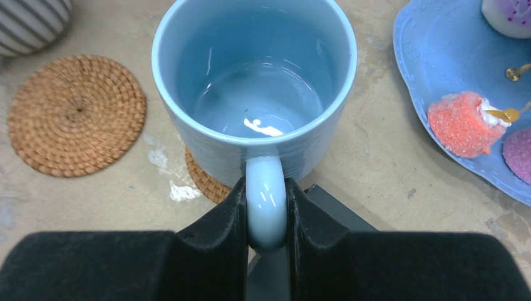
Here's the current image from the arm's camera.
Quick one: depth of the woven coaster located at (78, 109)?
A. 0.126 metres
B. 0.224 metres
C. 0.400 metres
B.
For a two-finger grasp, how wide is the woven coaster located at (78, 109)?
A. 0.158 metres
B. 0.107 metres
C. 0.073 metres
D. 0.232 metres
B.
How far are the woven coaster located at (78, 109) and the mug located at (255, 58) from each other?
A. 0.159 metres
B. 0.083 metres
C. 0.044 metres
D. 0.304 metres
A.
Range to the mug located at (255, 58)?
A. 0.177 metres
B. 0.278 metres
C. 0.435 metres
A.
